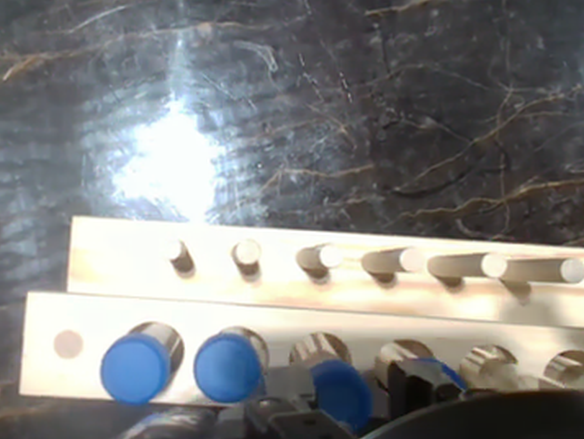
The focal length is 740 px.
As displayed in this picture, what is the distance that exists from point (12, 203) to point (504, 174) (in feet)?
0.74

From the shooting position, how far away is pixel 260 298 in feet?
1.07

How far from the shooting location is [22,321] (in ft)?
1.06

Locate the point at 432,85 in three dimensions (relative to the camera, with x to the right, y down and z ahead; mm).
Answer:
(65, -62, 351)

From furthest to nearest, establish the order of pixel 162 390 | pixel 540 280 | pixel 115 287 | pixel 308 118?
pixel 308 118 → pixel 115 287 → pixel 540 280 → pixel 162 390

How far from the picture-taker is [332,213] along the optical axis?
1.124 ft

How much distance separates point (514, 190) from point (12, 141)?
0.23 m

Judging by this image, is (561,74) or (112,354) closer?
(112,354)

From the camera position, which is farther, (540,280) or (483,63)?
(483,63)

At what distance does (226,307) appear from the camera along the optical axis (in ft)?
0.84

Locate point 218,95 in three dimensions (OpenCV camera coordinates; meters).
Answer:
(-0.034, -0.057, 0.339)

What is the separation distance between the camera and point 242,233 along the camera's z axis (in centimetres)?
32.5

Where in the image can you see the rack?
(344, 302)

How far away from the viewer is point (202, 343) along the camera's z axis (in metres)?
0.25

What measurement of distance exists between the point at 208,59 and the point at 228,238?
0.08 metres

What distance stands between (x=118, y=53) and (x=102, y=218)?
0.253ft

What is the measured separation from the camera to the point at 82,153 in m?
0.33

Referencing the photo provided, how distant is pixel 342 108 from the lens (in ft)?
1.13
